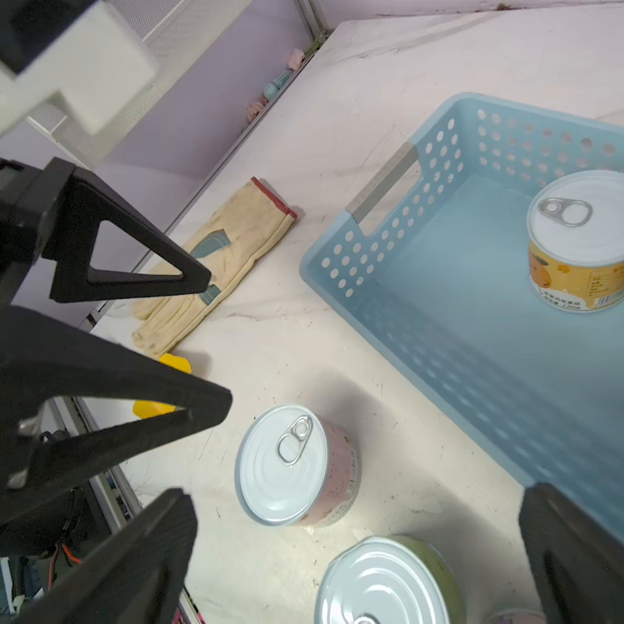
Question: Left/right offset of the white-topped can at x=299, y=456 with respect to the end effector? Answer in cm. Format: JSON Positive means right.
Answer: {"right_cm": -3.9}

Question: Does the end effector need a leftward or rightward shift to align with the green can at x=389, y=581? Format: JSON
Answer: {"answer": "right"}

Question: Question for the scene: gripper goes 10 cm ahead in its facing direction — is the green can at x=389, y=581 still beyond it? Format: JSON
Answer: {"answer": false}

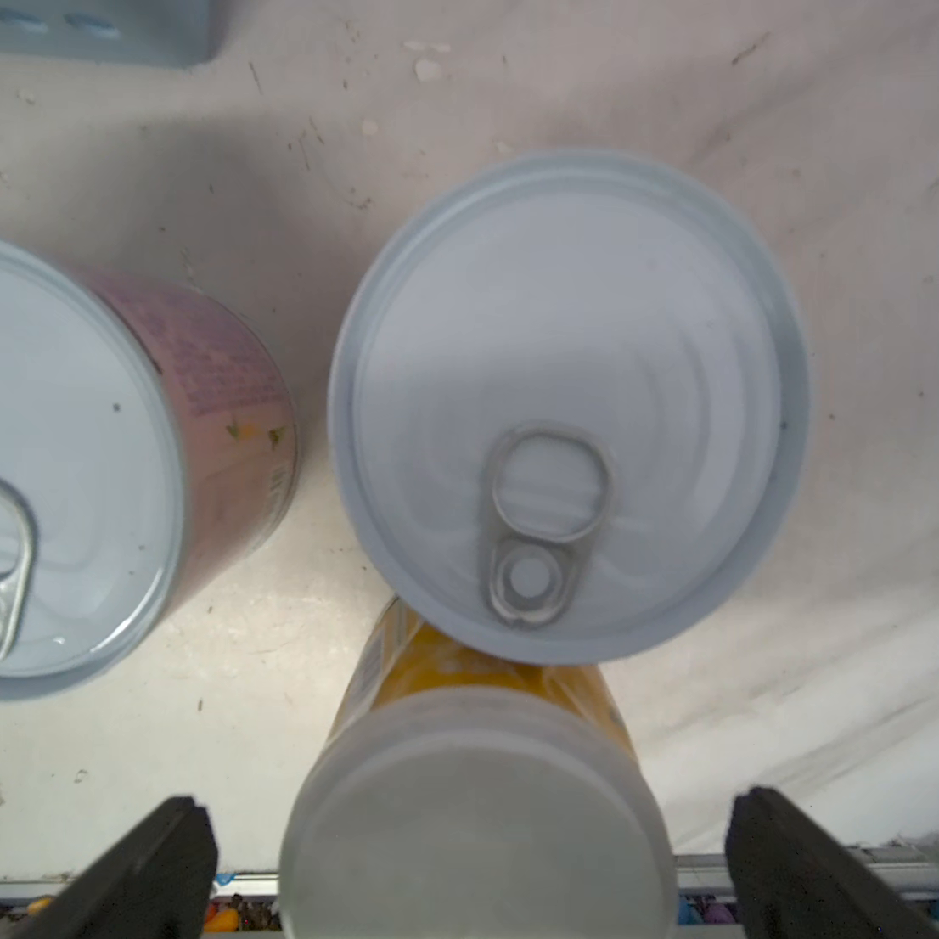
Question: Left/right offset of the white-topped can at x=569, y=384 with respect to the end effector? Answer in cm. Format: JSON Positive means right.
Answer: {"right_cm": 1.6}

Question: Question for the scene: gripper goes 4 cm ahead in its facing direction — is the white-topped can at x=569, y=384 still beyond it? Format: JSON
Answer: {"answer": false}

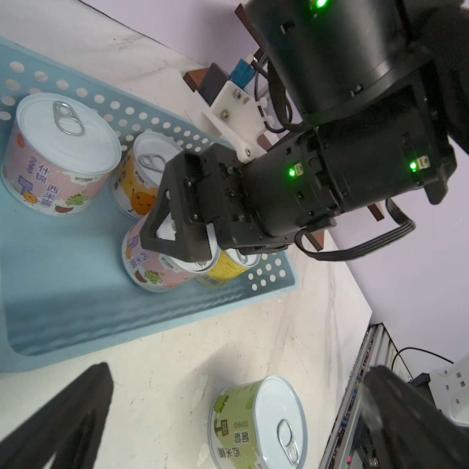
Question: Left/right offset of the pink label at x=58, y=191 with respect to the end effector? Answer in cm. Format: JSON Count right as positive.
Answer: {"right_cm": -14.6}

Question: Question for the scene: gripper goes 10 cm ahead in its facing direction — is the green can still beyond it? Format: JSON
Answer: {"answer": false}

